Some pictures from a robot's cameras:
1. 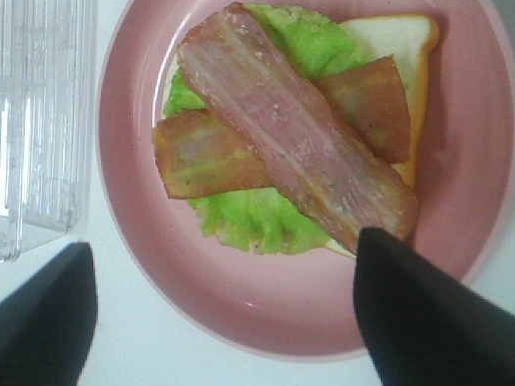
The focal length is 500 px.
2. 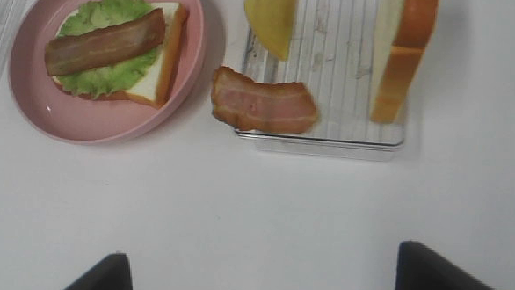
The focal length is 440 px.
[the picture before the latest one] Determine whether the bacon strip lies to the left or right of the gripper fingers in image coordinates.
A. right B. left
A. right
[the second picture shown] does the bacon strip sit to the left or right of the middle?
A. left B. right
A. left
